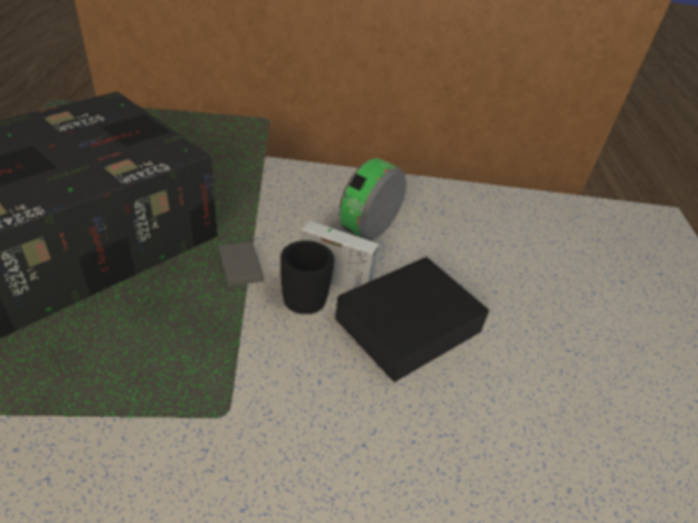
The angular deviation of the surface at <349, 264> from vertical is 0°.
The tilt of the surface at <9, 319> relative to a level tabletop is 90°.
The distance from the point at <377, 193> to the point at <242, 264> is 0.153 meters.
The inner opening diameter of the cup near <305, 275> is 0.039 meters.
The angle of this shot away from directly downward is 50°.
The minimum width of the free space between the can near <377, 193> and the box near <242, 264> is 0.094 meters.
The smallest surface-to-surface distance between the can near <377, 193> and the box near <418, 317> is 0.066 meters.
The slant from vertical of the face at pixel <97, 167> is 90°.
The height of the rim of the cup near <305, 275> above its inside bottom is 0.050 meters.
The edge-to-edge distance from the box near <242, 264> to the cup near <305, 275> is 0.024 meters.
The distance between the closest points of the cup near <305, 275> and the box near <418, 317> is 0.014 meters.
